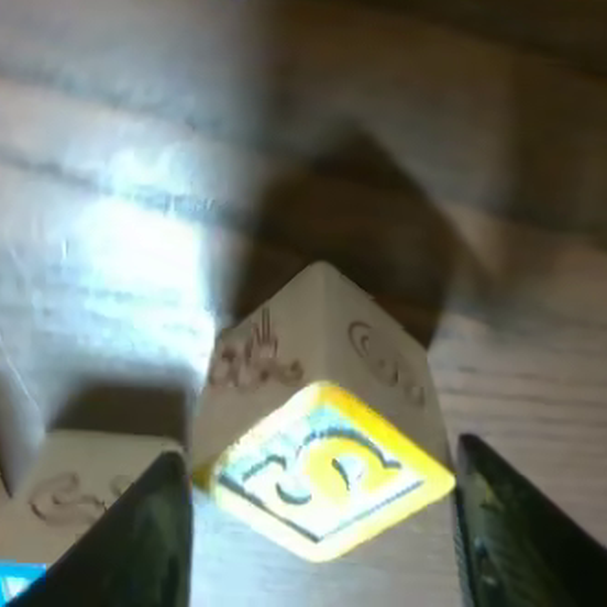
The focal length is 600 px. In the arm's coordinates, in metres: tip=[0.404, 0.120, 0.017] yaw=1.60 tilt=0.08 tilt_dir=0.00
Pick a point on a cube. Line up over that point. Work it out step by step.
Cube: at (314, 378)
Spot straight below the gripper: (302, 492)
Offset right in the image ≈ 0.002 m
Offset up in the image ≈ 0.024 m
Image right, in the arm's axes = (cos(yaw), sin(yaw)) = (cos(1.60), sin(1.60)) = (-0.029, 1.000)
Image up, in the arm's axes = (-sin(yaw), cos(yaw)) = (-1.000, -0.029)
Move = offset right · image right + offset up · image up = 0.002 · (-0.029, 1.000) + 0.024 · (-1.000, -0.029) = (-0.024, 0.001) m
Goal = tip + move = (0.404, 0.120) + (-0.024, 0.001) = (0.380, 0.121) m
Distance to move = √((-0.024)² + 0.001²) = 0.024 m
Lined up already (within 0.02 m)? 0.024 ≥ 0.02, so no
